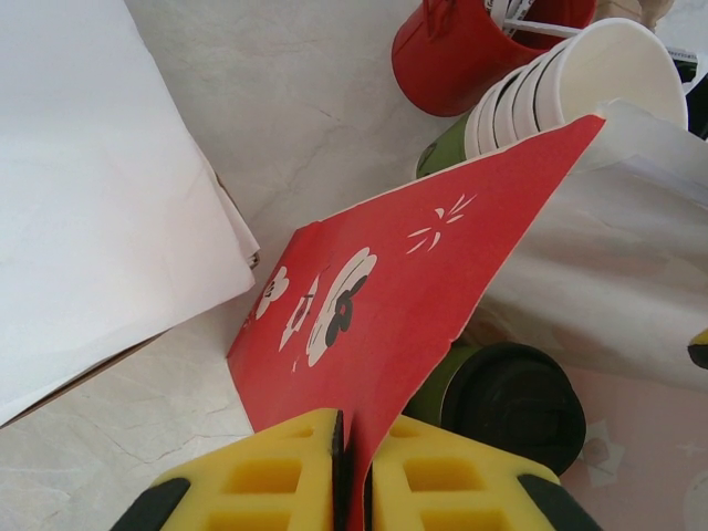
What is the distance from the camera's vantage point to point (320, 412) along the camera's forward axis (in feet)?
0.282

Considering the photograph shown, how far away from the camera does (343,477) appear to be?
8.1 cm

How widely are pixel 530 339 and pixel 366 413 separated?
212mm

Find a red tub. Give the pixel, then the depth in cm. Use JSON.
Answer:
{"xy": [459, 50], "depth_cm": 28.9}

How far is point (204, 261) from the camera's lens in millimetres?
249

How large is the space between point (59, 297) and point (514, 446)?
0.259 meters

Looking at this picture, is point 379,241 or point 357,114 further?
point 357,114

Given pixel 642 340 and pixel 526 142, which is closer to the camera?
pixel 526 142

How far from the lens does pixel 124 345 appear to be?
0.776 ft

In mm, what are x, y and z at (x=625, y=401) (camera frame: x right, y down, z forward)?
(163, 78, 252)

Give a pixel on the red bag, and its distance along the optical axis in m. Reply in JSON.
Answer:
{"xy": [376, 300], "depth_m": 0.122}

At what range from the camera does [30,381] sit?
0.221m

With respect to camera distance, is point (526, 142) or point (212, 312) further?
point (212, 312)

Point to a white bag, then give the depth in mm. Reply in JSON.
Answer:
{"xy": [101, 188], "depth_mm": 233}

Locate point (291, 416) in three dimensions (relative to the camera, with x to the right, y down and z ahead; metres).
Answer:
(-0.017, 0.046, 0.132)

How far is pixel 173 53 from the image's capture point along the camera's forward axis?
30.6 cm

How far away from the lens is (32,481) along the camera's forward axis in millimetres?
271

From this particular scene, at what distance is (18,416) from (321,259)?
0.180m

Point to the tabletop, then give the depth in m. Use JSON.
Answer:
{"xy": [333, 100], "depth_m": 0.345}

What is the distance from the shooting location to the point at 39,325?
22.3 centimetres

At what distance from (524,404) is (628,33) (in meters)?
0.202
